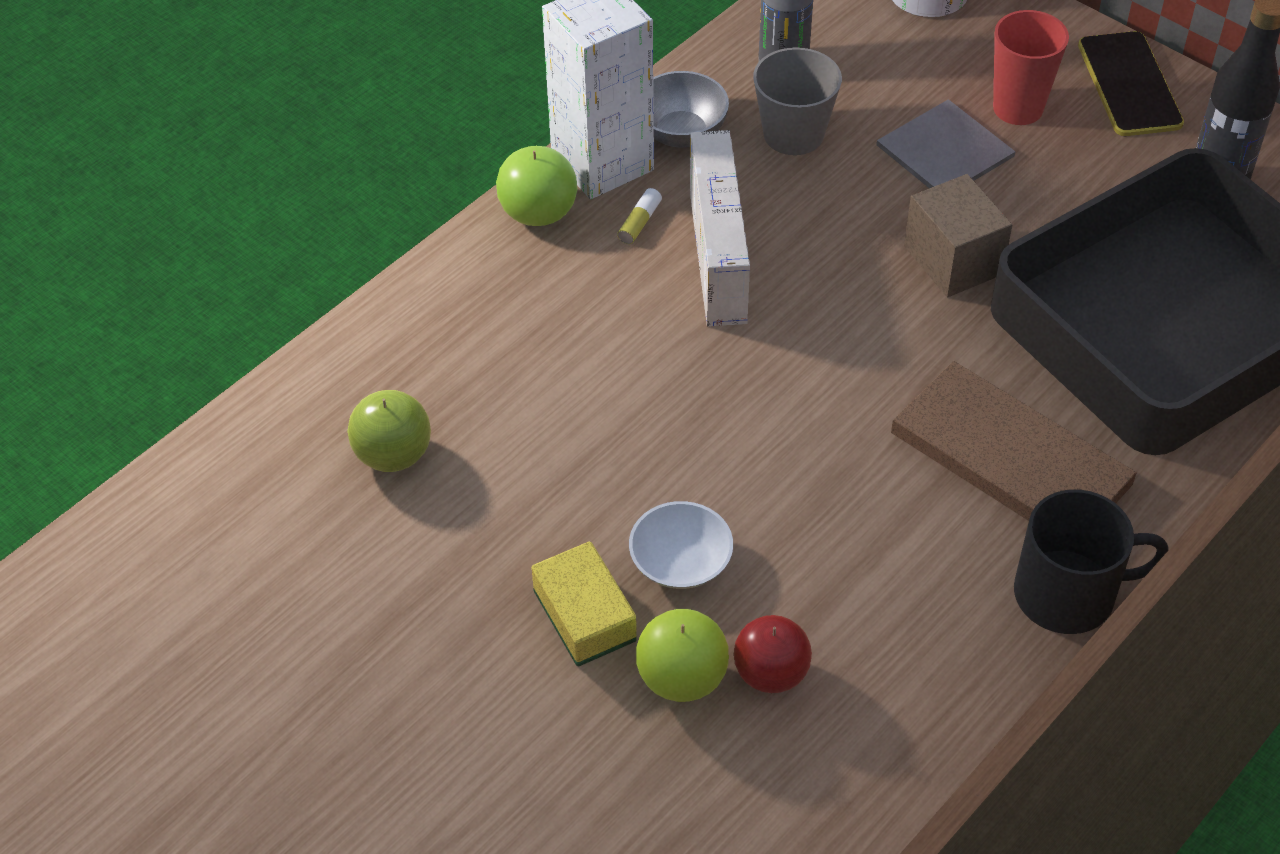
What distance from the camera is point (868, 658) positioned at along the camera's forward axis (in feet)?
5.465

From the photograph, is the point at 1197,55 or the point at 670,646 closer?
the point at 670,646

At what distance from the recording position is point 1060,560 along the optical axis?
172.0 centimetres

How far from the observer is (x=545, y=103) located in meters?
3.465

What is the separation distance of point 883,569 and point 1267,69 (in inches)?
24.07

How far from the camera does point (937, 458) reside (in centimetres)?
178.8

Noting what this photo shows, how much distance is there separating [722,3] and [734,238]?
6.135 feet

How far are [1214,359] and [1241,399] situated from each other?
64 millimetres

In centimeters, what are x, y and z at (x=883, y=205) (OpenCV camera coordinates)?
(24.4, -22.2, 199.5)

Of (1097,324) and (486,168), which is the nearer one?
(1097,324)

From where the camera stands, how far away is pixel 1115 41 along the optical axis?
2.132 meters

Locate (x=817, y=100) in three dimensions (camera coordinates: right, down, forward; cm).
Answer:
(18.3, -33.7, 205.2)

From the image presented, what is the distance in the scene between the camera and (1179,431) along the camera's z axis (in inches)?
69.91

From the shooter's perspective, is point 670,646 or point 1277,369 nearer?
point 670,646

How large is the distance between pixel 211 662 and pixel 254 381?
307 millimetres

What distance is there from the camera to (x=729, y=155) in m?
1.923

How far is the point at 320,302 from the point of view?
3.181 metres
